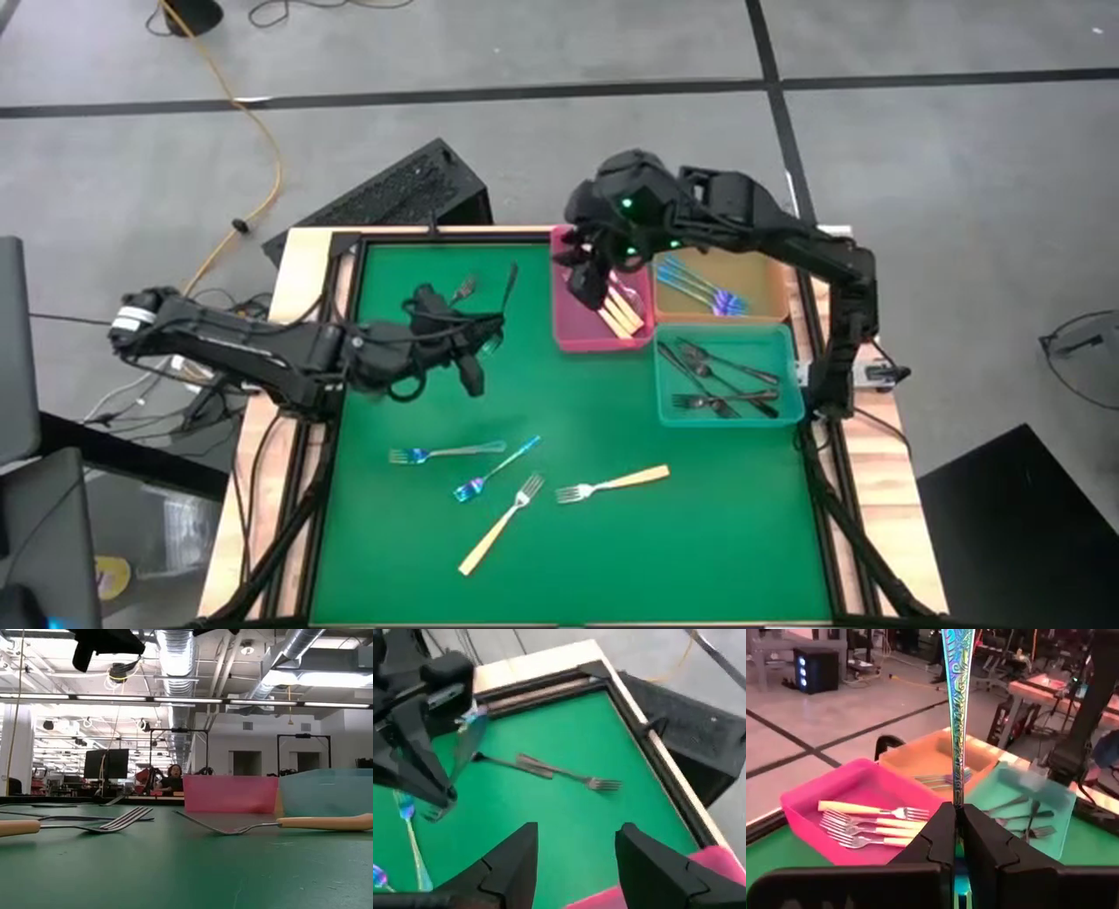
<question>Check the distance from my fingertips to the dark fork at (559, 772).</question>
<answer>approx. 442 millimetres</answer>
